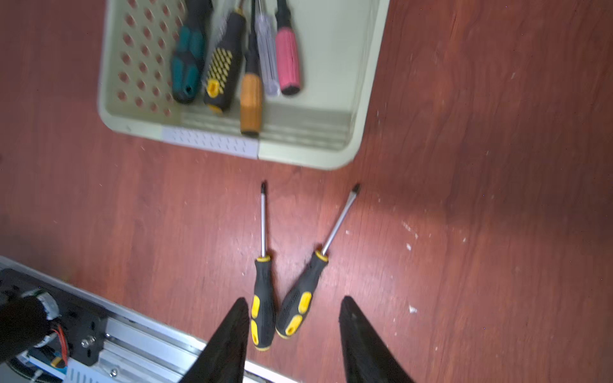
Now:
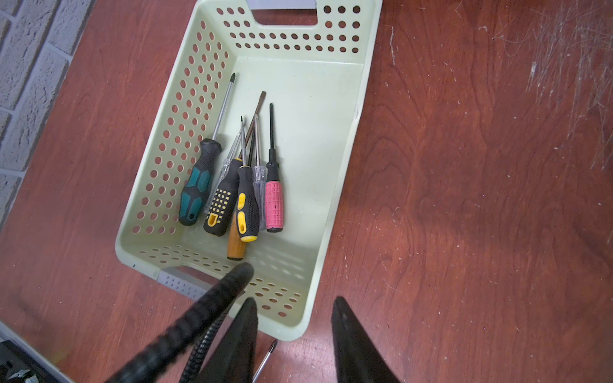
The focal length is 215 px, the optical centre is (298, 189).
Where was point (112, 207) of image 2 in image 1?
[89, 108]
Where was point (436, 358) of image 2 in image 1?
[483, 200]
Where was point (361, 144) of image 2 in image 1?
out of view
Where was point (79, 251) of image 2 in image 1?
[61, 164]
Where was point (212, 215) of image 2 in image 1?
[212, 83]
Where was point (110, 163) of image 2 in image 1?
[73, 55]
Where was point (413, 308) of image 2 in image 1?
[458, 154]
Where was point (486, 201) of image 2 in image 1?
[551, 15]
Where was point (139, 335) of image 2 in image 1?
[151, 237]
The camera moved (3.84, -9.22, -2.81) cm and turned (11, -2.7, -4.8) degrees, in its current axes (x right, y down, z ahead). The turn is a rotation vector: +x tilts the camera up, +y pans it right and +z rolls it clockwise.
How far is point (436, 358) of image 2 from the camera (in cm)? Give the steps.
Match in image 1: (483, 200)
Lens distortion: small, but non-square pixels can throw off triangulation
Depth by eye ≈ 20.4 cm
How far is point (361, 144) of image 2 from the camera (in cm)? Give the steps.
Match in image 1: out of view, so can't triangulate
Depth by eye ≈ 25.6 cm
